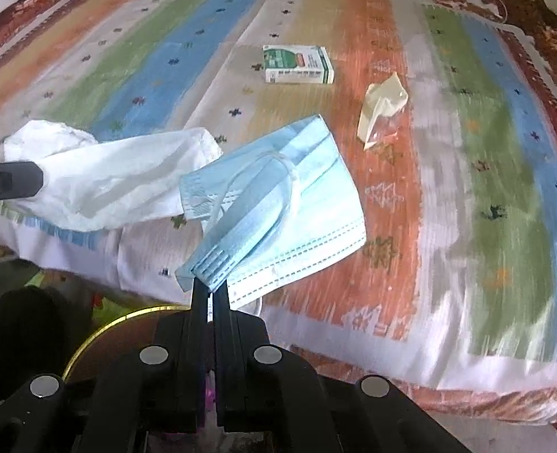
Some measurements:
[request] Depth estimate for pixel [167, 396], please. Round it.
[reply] 7 cm
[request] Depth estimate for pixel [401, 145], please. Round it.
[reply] 41 cm
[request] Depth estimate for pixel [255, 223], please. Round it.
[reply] 12 cm
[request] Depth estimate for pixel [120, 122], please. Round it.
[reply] 41 cm
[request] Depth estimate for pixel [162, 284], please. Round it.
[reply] 33 cm
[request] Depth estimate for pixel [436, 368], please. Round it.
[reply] 29 cm
